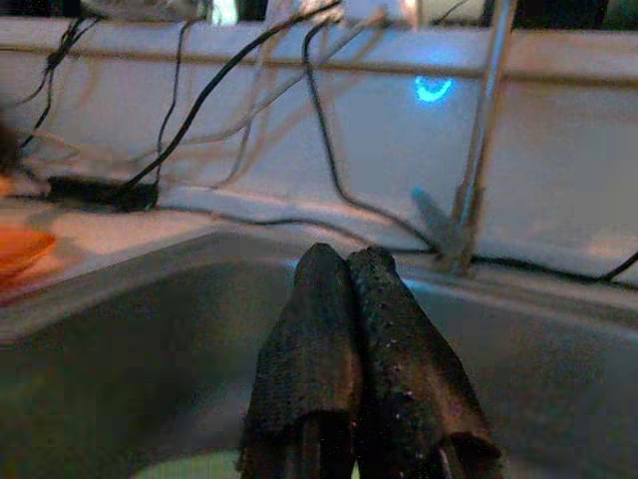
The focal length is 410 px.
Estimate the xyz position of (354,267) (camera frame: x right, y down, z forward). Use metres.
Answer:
(0.008, 0.007, 0.089)

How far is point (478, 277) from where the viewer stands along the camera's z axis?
401 millimetres

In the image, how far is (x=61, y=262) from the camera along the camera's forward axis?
332mm

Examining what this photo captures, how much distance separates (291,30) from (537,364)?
0.418 metres

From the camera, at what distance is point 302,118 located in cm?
47.2

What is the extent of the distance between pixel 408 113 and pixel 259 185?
20.4cm

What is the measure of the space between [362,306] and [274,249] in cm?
35.4

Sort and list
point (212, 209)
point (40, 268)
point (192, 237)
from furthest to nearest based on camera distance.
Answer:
point (212, 209), point (192, 237), point (40, 268)

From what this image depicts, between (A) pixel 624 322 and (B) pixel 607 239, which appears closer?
(A) pixel 624 322

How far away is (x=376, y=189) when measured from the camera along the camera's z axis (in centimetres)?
46.6

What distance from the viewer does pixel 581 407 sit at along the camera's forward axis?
13.32 inches

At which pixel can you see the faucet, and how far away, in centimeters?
(478, 149), 37.6 centimeters

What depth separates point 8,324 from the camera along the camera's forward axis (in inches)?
9.22

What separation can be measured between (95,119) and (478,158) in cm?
52.3

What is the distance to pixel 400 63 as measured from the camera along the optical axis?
0.421 m

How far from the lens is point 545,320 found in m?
0.346

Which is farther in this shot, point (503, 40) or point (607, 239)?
point (607, 239)

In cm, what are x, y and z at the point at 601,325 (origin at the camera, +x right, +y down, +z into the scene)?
(23.7, 7.6, 33.2)
